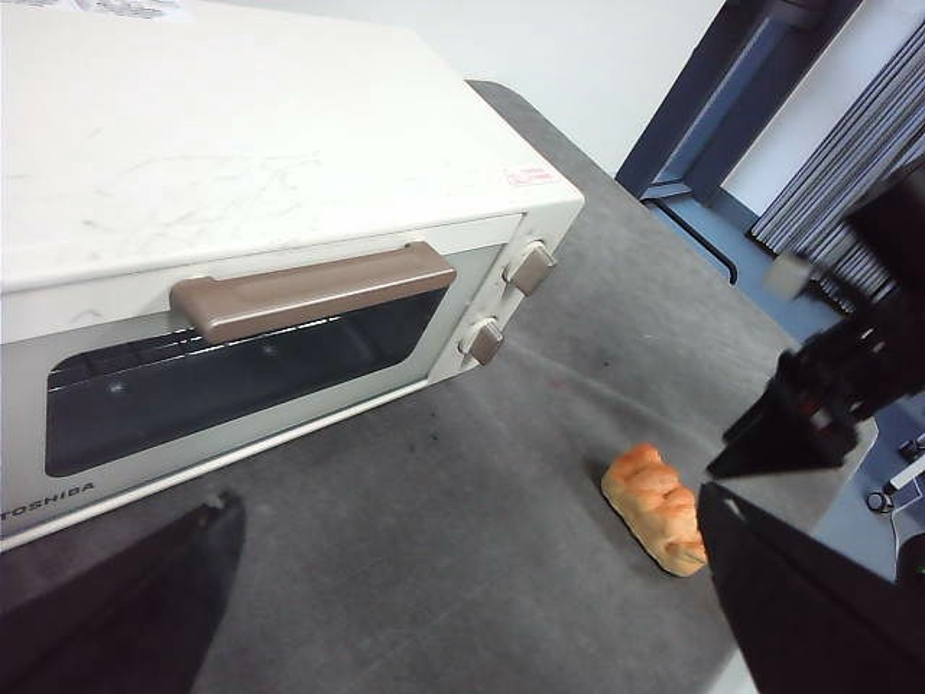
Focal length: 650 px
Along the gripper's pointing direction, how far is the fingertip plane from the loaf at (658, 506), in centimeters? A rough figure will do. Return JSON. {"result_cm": 33}
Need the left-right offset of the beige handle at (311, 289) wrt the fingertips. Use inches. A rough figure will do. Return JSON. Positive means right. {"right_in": -3}
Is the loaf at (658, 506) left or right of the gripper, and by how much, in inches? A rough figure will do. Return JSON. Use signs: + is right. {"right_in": 6}
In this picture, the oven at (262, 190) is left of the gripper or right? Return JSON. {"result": "left"}
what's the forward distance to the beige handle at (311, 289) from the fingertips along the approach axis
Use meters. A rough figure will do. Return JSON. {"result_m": 0.16}
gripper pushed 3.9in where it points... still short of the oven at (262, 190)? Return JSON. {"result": true}
